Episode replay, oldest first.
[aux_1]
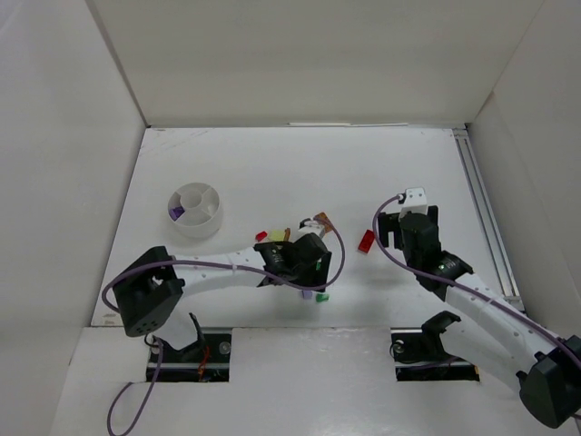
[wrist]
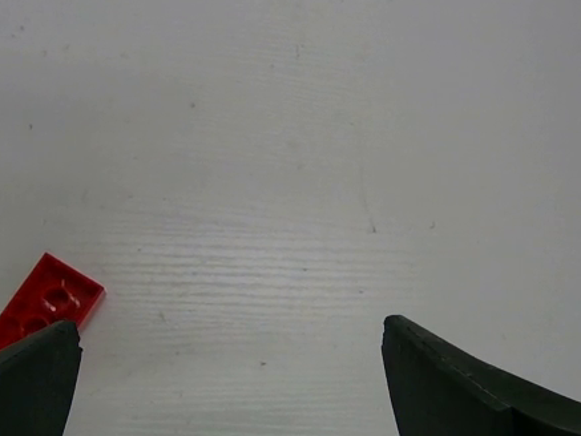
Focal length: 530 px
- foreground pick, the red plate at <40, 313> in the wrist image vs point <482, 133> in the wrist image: the red plate at <40, 313> in the wrist image
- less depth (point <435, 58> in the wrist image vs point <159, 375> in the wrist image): point <159, 375> in the wrist image
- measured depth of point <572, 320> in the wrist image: 32 cm
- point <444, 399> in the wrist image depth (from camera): 10 cm
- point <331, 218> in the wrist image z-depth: 30 cm
